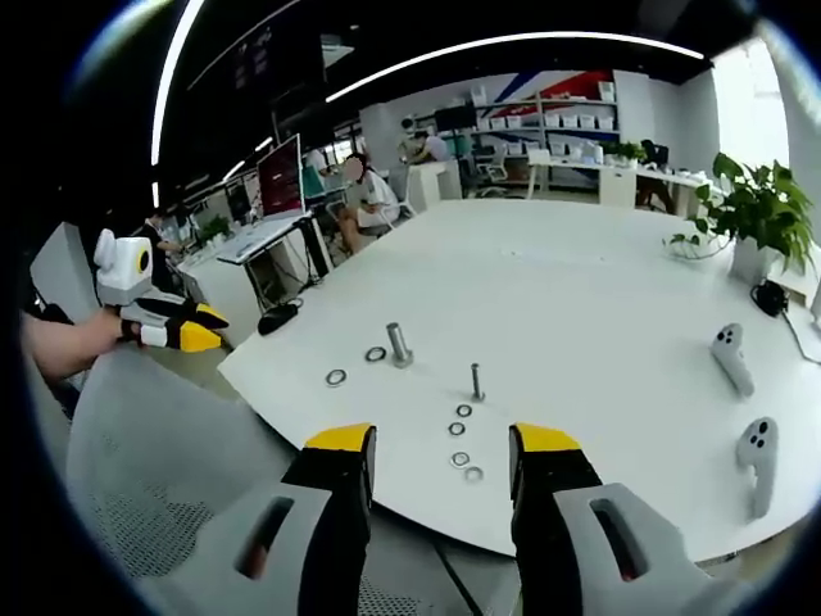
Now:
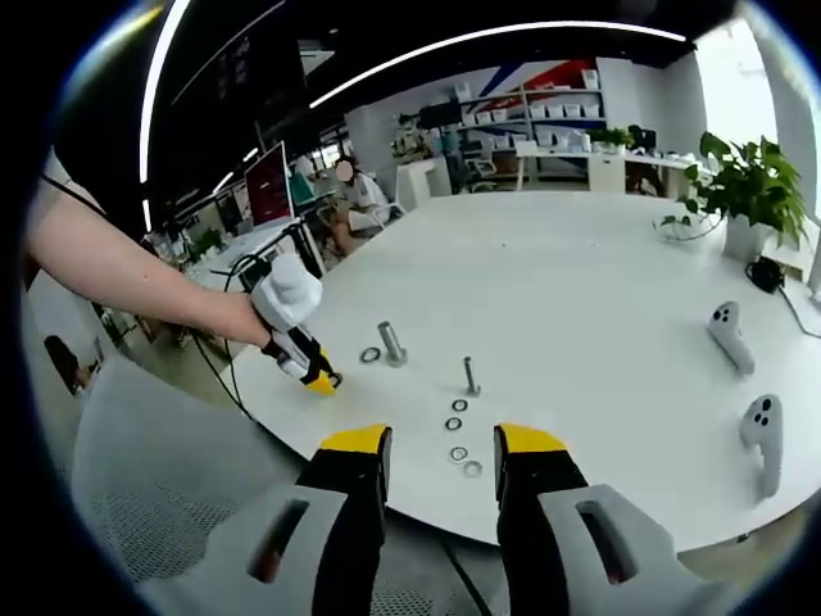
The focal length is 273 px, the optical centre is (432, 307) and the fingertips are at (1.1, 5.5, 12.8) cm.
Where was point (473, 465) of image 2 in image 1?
[475, 471]
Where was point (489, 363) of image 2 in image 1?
[495, 370]
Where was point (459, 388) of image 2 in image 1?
[465, 393]
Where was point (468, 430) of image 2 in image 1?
[472, 436]
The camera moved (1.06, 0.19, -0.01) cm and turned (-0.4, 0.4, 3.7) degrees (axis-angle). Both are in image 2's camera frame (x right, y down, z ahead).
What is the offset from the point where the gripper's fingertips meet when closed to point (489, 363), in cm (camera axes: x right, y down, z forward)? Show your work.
In image 1: (495, 370)
Lens distortion: small
Without the rotation = (495, 370) rotated by (0.4, -0.4, -3.7) degrees = (497, 364)
Disparity in x = 497 − 489 = 8 px, too small to triangulate
Depth by eye ≈ 35.5 cm
Right of the camera ≈ 7.7 cm
Down from the camera ≈ 7.6 cm
From the fingertips = (right, down, depth) − fingertips = (7.7, 7.6, 35.5) − (1.1, 5.5, 12.8) = (6.6, 2.1, 22.7) cm
Would the fingertips close on that exact spot? no
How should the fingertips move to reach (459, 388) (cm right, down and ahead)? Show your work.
In image 1: (465, 393)
Lens distortion: small
Without the rotation = (465, 393) rotated by (0.4, -0.4, -3.7) degrees = (468, 389)
Disparity in x = 468 − 459 = 9 px, too small to triangulate
Depth by eye ≈ 33.3 cm
Right of the camera ≈ 3.5 cm
Down from the camera ≈ 10.2 cm
From the fingertips = (right, down, depth) − fingertips = (3.5, 10.2, 33.3) − (1.1, 5.5, 12.8) = (2.4, 4.7, 20.5) cm
Would the fingertips close on that exact spot? no
